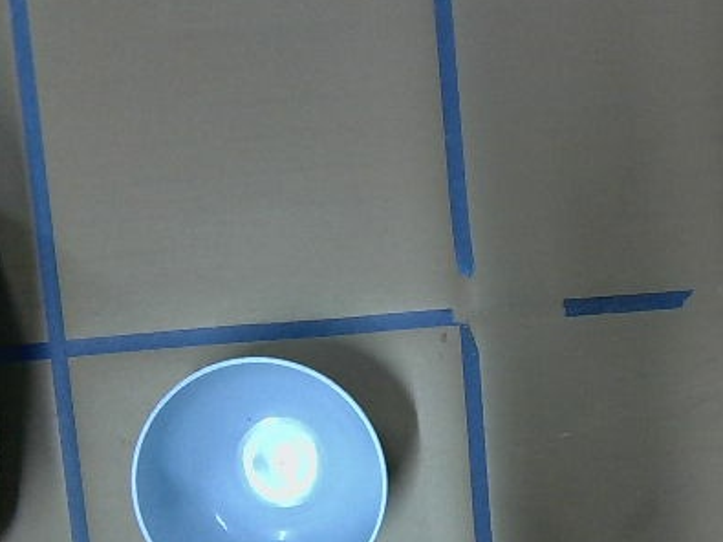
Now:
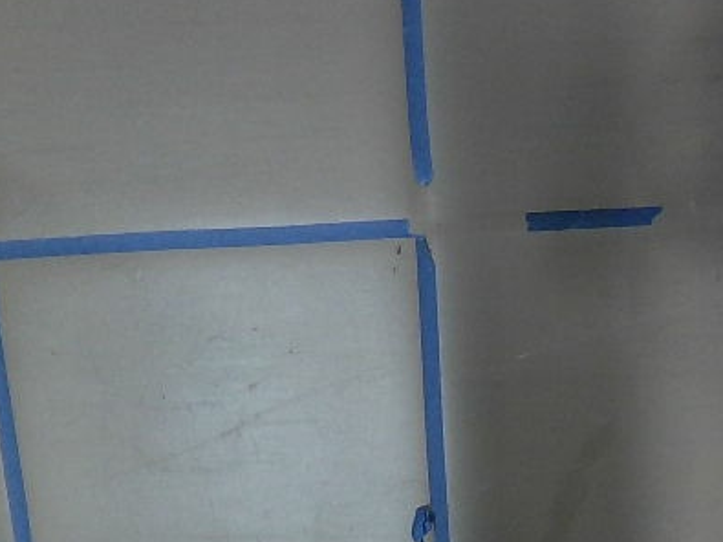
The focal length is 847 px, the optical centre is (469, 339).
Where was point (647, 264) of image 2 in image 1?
[679, 345]
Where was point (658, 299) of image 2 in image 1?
[691, 378]
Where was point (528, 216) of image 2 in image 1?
[565, 303]
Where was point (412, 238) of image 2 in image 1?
[457, 327]
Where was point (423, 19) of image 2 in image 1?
[463, 127]
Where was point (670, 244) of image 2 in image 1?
[701, 326]
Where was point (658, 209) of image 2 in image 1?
[687, 293]
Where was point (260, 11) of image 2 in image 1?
[316, 126]
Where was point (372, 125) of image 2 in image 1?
[418, 224]
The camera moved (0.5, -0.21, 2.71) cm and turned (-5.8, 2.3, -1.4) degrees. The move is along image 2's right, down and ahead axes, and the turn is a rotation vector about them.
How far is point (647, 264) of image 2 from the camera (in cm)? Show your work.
Same point in image 1: (679, 345)
Lens distortion: small
Without the rotation = (679, 345) rotated by (5.8, -2.3, 1.4) degrees = (645, 264)
Disparity in x = 645 - 647 = -2 px, too small to triangulate
Depth by eye: about 46.8 cm
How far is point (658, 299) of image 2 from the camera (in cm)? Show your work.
Same point in image 1: (691, 378)
Lens distortion: small
Without the rotation = (691, 378) rotated by (5.8, -2.3, 1.4) degrees = (655, 297)
Disparity in x = 655 - 658 = -3 px, too small to triangulate
Depth by eye: about 47.2 cm
